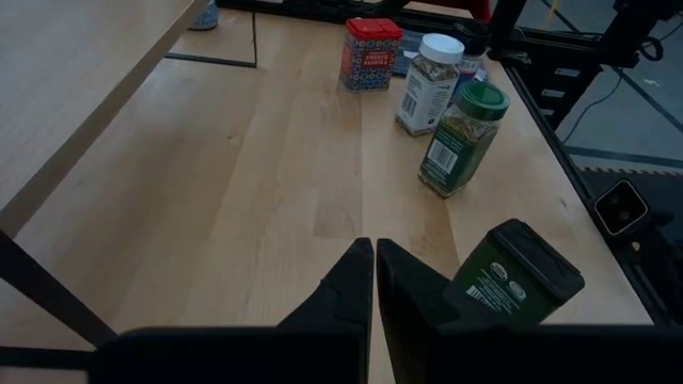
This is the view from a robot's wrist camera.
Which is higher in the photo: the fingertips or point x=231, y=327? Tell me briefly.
In the photo, the fingertips appear higher than point x=231, y=327.

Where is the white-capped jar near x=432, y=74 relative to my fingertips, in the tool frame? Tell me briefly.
It's 82mm right, 51mm up and 288mm forward in the gripper's frame.

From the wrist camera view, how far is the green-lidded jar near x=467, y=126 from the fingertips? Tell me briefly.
About 225mm straight-line.

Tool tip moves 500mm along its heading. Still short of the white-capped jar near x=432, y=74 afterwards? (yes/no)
no

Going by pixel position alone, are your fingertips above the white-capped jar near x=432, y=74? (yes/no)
No.

